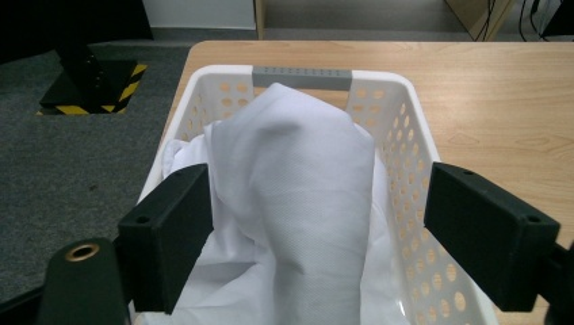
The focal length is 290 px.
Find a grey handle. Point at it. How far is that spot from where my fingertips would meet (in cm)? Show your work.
Where the fingertips would meet: at (312, 182), depth: about 11.4 cm
Grey handle: at (303, 77), depth: about 23.4 cm
Ahead = object depth - fingertip depth = 23.4 - 11.4 = 12.0 cm
Right of the fingertips: about 0.4 cm
Down from the fingertips: about -7.5 cm
Straight-line distance = sqrt(ahead^2 + right^2 + down^2) = sqrt(12.0^2 + 0.4^2 + (-7.5)^2) = 14.2 cm
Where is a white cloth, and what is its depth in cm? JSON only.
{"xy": [291, 267], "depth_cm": 10.9}
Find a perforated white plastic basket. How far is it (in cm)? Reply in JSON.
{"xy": [443, 299], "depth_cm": 15.5}
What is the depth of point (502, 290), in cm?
6.9
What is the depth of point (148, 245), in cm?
6.3
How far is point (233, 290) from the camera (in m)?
0.174
